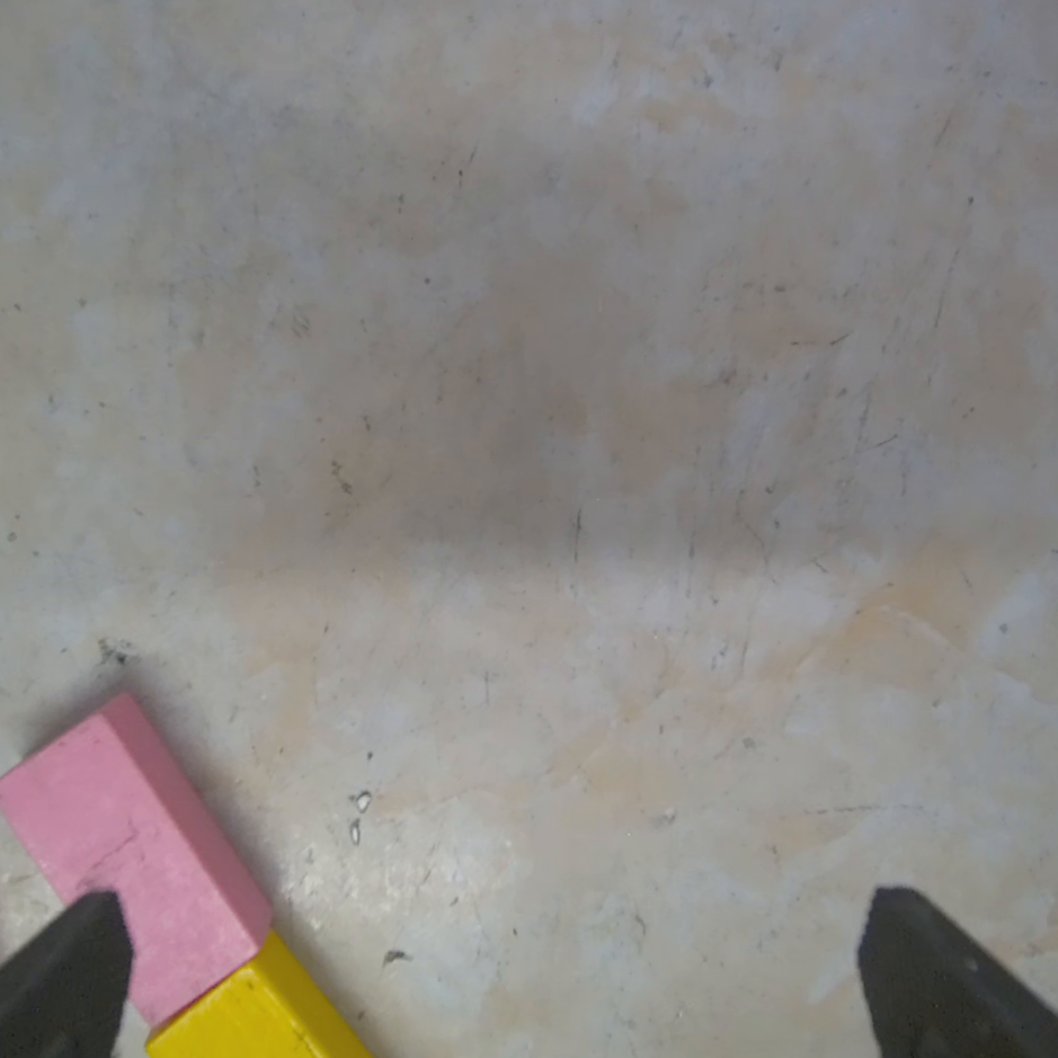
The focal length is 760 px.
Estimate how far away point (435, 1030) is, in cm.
18.0
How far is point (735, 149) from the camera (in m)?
0.179
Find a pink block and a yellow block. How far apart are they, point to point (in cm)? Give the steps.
Pink block: pixel (100, 805), depth: about 15.6 cm
Yellow block: pixel (265, 1048), depth: about 16.1 cm
Gap in the image plane: about 6.0 cm
Depth gap = 16.1 - 15.6 = 0.5 cm
Distance = sqrt(gap in the image plane^2 + depth gap^2) = sqrt(6.0^2 + 0.5^2) = 6.0 cm
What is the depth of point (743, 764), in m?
0.186
